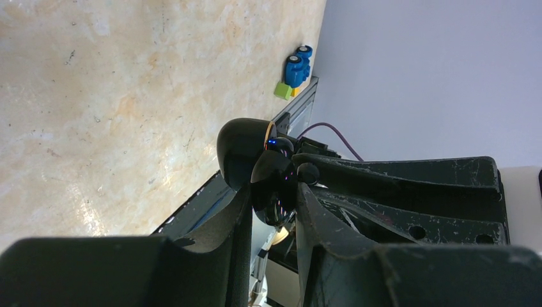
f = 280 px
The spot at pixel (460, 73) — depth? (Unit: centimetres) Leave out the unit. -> 63.8
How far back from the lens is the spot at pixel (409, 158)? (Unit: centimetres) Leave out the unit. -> 80.7
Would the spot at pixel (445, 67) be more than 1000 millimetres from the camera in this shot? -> No.
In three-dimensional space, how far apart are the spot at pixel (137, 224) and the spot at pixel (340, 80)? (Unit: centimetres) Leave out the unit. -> 64.4
